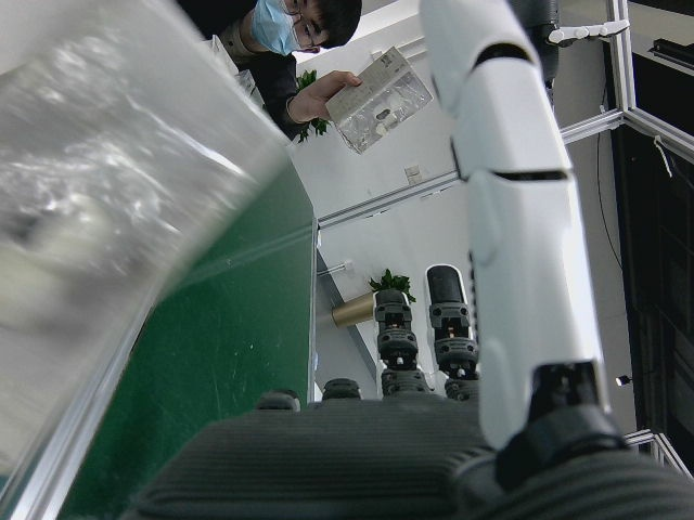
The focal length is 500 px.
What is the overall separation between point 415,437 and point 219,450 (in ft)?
0.112

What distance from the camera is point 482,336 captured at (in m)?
0.078

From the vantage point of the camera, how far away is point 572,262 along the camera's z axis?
7.3 centimetres

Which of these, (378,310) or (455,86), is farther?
(378,310)

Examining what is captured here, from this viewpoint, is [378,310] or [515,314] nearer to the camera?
[515,314]

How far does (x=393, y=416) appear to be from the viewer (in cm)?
9.6

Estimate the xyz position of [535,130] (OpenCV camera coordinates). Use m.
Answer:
(0.030, -0.021, 0.081)

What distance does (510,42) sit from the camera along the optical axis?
0.087 metres

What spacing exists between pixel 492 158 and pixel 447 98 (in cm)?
2.0

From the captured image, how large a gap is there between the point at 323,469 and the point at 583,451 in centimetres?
3.9

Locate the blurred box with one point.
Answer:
[108,194]

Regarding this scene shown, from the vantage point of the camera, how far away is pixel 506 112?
83 mm

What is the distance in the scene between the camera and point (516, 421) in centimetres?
7.0

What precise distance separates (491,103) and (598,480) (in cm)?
5.8

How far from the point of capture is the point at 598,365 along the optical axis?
0.069 meters

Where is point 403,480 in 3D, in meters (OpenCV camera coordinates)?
(0.009, 0.034, 0.078)

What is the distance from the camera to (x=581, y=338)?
0.227 feet

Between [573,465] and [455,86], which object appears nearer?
[573,465]
